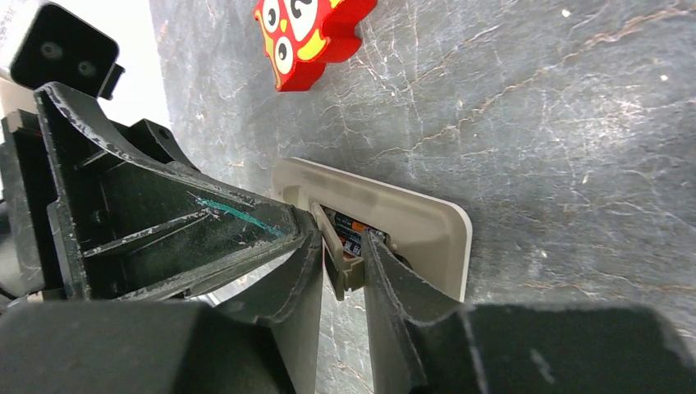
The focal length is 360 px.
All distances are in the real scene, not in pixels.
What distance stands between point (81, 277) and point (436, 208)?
0.13 m

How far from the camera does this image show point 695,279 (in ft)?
0.28

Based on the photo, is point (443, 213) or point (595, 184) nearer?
point (595, 184)

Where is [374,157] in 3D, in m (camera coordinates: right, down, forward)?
(0.013, -0.019, 0.166)

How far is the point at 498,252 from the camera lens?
0.13 meters

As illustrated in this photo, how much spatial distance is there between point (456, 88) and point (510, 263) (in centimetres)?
6.4

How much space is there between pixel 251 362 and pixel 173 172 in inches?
4.22

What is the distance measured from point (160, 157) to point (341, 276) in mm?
125

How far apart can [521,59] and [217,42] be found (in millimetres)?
252

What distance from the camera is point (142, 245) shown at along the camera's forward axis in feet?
0.46

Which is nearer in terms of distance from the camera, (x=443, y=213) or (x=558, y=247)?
(x=558, y=247)

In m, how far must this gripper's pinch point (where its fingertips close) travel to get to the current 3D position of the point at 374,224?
0.02

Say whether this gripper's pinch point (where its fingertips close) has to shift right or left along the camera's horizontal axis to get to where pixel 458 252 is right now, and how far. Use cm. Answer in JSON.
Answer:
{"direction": "right", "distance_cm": 4.3}

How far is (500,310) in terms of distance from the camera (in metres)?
0.03

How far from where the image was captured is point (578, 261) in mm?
106

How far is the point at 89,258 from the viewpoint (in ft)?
0.42

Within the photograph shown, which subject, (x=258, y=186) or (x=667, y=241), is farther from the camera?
(x=258, y=186)

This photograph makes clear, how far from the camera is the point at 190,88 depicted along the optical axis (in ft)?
1.19

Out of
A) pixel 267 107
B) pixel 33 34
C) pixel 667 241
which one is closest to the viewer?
pixel 667 241

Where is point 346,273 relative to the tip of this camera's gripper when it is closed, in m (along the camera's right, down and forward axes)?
(0.002, 0.012, -0.014)

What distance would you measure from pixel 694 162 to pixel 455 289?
8.0 centimetres

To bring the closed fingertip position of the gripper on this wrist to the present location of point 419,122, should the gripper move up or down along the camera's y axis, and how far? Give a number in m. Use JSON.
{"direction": "up", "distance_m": 0.047}

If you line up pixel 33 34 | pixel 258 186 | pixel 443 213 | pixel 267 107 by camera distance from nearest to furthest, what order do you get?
pixel 443 213, pixel 33 34, pixel 267 107, pixel 258 186

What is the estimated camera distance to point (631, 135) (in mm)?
89

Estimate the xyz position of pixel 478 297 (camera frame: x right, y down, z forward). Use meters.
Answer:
(0.051, 0.039, 0.137)

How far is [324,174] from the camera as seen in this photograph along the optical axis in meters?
0.19

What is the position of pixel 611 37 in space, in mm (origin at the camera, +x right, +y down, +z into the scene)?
(67, -40, 89)
